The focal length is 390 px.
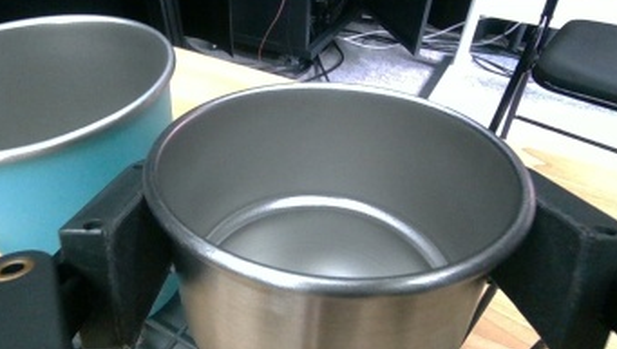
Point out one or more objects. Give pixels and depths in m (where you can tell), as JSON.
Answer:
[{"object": "light blue cup", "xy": [28, 138]}, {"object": "steel cup", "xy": [339, 234], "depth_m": 0.131}]

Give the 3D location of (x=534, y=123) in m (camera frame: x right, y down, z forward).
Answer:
(0.683, -0.155, 1.227)

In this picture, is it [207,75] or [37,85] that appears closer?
[37,85]

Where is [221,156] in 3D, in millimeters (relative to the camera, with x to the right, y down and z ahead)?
(-26, -5, 115)

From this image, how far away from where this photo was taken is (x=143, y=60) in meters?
0.148

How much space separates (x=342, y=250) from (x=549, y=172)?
0.935 ft

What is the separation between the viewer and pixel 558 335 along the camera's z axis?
2.95 inches

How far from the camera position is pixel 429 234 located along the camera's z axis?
0.404ft

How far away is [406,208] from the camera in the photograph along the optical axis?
13.1 centimetres

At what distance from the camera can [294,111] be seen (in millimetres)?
125

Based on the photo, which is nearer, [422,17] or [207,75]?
[207,75]

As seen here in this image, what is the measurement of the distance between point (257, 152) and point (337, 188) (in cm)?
3.4

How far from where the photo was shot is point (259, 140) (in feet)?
0.411

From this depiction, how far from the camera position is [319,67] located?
174.0 centimetres

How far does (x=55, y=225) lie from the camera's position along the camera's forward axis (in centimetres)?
11.2

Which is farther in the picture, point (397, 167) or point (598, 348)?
point (397, 167)

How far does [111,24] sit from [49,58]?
2.9cm

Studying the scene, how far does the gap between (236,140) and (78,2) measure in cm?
135.0
